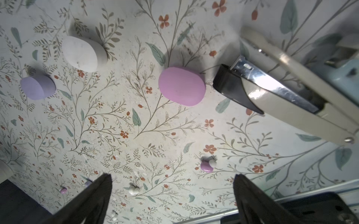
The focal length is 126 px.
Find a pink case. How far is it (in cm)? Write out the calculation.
Location: (181, 86)
Opposite edges: (159, 78), (204, 94)
Size in pixels = √((204 − 159)² + (94 − 78)²) = 48 px
Real size ≈ 5.9 cm
Distance from the camera = focal length × real size ÷ size in pixels = 126 × 5.9 ÷ 48 = 15.5 cm
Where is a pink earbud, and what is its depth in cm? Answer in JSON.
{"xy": [206, 167], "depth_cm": 20.9}
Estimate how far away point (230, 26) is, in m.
0.136
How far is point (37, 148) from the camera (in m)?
0.374
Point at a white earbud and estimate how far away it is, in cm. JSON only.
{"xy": [133, 190], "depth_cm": 30.6}
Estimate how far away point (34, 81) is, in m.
0.220
